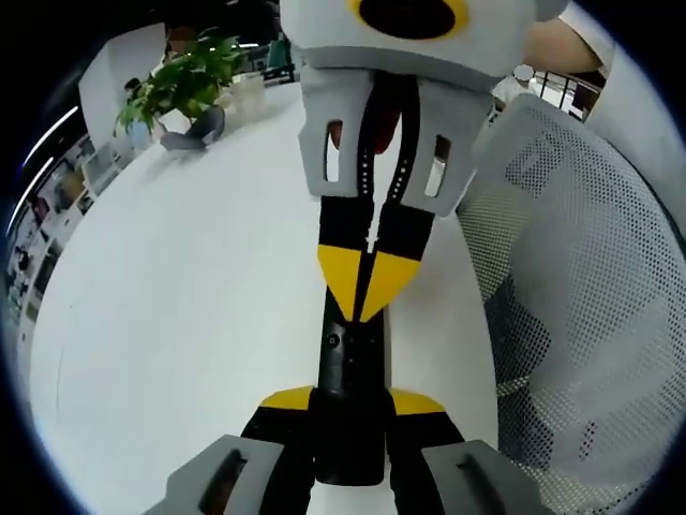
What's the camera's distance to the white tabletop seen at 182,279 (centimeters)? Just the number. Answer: 17.4
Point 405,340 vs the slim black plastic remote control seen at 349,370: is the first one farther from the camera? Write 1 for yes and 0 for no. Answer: 1
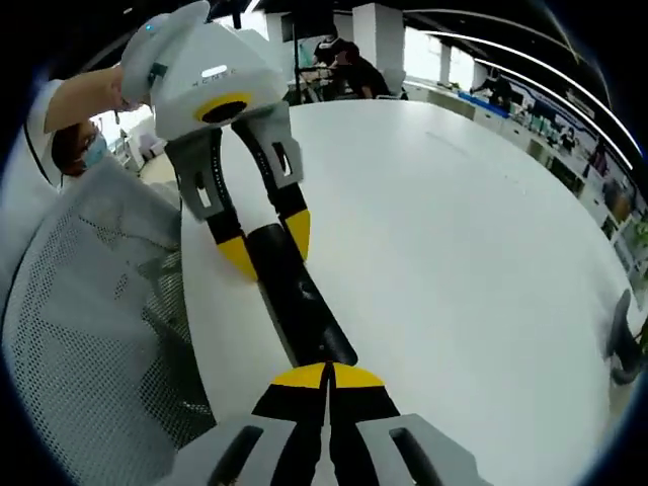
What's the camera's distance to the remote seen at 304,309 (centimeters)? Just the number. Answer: 15.1
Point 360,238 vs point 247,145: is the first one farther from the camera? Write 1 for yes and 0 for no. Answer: 1
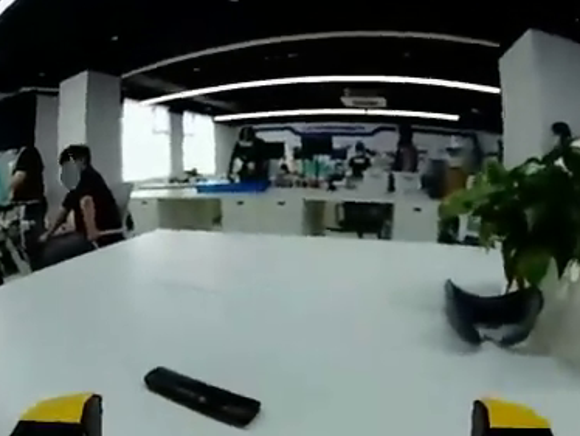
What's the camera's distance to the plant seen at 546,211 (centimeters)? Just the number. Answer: 37.3
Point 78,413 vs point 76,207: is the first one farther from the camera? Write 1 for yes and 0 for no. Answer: 0
